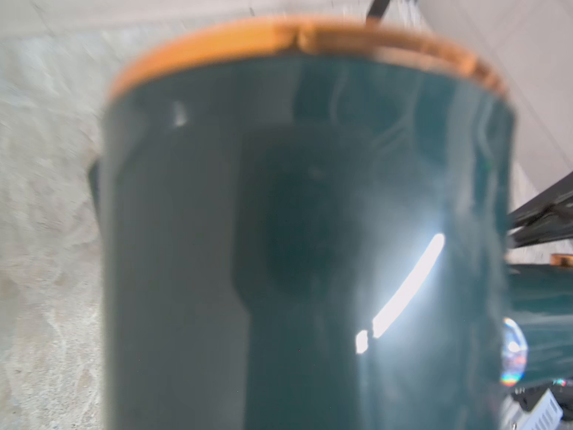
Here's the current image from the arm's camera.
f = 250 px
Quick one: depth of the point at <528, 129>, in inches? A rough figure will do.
22 inches
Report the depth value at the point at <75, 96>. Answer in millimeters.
365 millimeters
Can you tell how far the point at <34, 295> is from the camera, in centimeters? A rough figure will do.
28 centimeters
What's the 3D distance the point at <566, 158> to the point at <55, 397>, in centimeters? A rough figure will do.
95 centimeters
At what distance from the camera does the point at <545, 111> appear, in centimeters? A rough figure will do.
53 centimeters
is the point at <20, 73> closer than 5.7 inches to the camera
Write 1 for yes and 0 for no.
0
